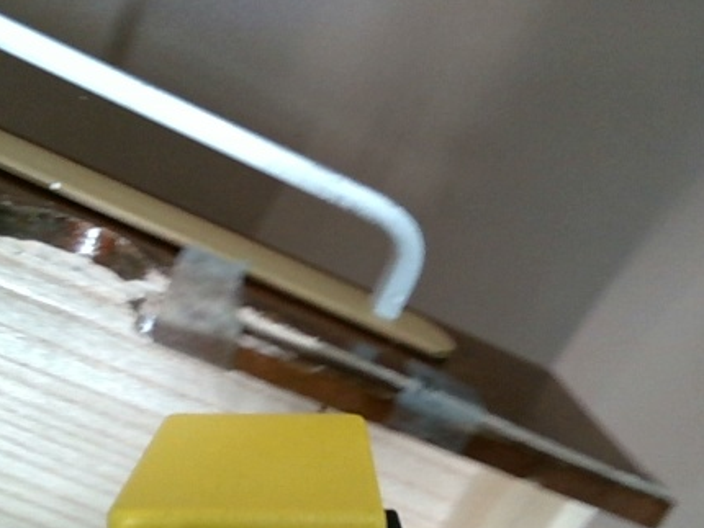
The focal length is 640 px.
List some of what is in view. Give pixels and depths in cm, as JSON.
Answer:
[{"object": "handle", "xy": [133, 98], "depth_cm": 15.4}]

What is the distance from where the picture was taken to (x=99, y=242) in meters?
0.145

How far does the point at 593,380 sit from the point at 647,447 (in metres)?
0.056

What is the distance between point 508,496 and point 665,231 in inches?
6.92

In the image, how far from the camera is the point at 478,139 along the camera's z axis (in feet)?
0.991

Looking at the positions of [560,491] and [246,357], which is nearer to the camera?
[246,357]

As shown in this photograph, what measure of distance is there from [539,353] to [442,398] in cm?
20.3

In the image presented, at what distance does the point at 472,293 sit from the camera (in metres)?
0.327

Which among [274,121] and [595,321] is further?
[595,321]

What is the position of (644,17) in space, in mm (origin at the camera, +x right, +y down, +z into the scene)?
(125, -106, 288)

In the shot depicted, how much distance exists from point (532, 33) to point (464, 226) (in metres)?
0.089

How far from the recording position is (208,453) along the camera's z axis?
13.0 cm

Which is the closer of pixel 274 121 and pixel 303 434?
pixel 303 434

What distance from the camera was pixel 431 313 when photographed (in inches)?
12.97

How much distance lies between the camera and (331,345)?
148 millimetres

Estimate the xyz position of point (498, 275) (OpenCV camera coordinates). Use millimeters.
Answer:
(73, 6, 324)

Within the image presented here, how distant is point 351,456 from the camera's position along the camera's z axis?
5.23 inches

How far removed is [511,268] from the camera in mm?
323
